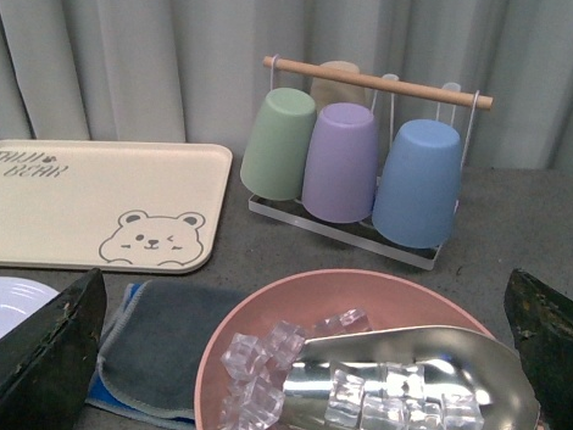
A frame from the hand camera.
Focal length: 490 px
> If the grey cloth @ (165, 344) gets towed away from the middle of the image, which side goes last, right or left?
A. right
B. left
A
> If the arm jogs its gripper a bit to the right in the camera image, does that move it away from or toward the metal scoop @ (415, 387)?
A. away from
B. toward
B
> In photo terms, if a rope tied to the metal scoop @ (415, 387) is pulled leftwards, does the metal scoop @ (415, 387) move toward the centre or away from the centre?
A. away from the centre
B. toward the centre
B
